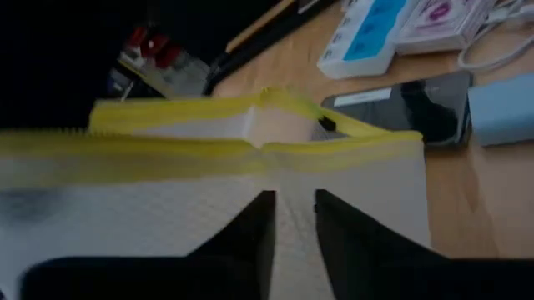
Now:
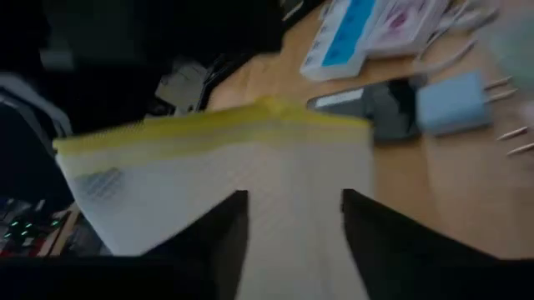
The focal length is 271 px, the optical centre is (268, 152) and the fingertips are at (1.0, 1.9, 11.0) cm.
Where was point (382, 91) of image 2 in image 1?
[416, 91]
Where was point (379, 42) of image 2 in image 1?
[413, 36]
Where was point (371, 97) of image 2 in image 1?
[400, 98]
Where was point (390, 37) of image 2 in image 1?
[428, 30]
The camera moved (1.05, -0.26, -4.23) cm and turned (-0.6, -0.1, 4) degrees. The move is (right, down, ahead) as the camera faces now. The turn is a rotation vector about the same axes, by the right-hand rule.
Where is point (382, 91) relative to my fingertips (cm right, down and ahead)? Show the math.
Match in image 1: (416, 91)
Lens distortion: small
Corrected for the turn = (416, 91) rotated by (0.6, 0.1, -4) degrees = (412, 78)
Shift in x = 412 - 382 = 30 px
Pixels from centre = 412 - 268 = 144 px
Depth = (focal length * move right - pixels from centre * move ahead) / shift = (271 * 1.05 - 144 * (-4.23)) / 30 = (284.55 - (-609.12)) / 30 = 893.67 / 30 = 29.8 cm
Right of the camera = (x - centre x) * depth / focal length = (382 - 268) * 29.8 / 271 = 12.5 cm
Down from the camera = (y - centre y) * depth / focal length = (91 - 152) * 29.8 / 271 = -6.7 cm
Offset = (right, down, depth) - fingertips = (12.5, -6.7, 29.8) - (1.0, 1.9, 11.0) = (11.5, -8.6, 18.8) cm
Between the fingers? no
